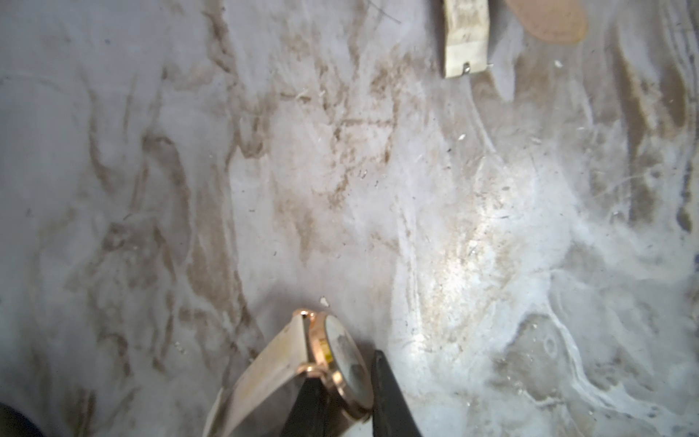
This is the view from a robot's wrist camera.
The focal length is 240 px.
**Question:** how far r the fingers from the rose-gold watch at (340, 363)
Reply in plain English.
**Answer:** The gap between the jaw tips and the rose-gold watch at (340, 363) is about 2.4 cm.

